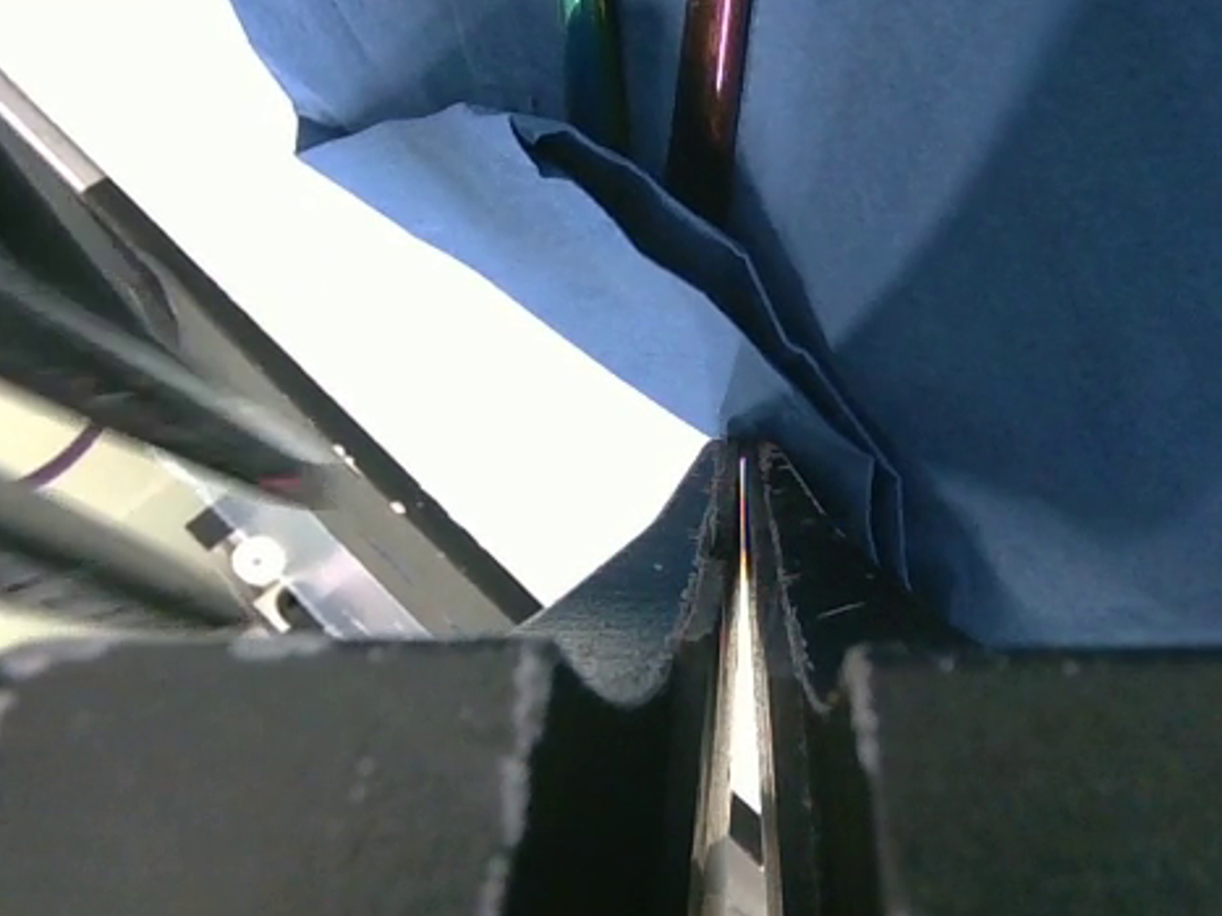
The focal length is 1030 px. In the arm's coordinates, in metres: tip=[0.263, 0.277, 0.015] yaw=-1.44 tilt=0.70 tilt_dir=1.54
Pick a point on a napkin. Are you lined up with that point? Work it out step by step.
Napkin: pixel (1160, 98)
Spot straight below the gripper: (767, 433)
Error right in the picture ≈ 0.041 m
Error up in the picture ≈ 0.074 m
Picture right, in the arm's axes = (cos(yaw), sin(yaw)) = (cos(-1.44), sin(-1.44)) = (0.130, -0.991)
Picture up, in the arm's axes = (-sin(yaw), cos(yaw)) = (0.991, 0.130)
Move = error right × picture right + error up × picture up = 0.041 × (0.130, -0.991) + 0.074 × (0.991, 0.130) = (0.079, -0.031) m
Goal = tip + move = (0.263, 0.277) + (0.079, -0.031) = (0.342, 0.246) m
Distance to move = √(0.079² + (-0.031)²) = 0.085 m
Lined up (within 0.02 m)? 0.085 ≥ 0.02, so no
